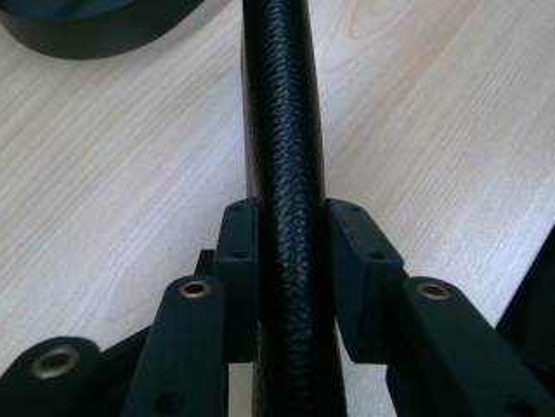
[request] What's the camera's distance to the black case near <281, 131>? Measure in centimetres. Leave out the unit.
[reply] 12
[request] Is pixel <150, 317> in front of pixel <420, 92>, as seen from the camera? True or false?
[reply] true
[request] What distance separates pixel <299, 120> from the camera? Measure in centimetres. Leave out the unit.
[reply] 12
[request] How far does the camera sit from pixel <182, 327>? Measure in centimetres. Leave out the unit.
[reply] 6
[request] Say which is nearer to the lens: pixel <7, 277> or pixel <321, 402>.
[reply] pixel <321, 402>
[request] i need the depth for pixel <130, 63>
Measure in centimetres. Leave out the unit.
[reply] 22
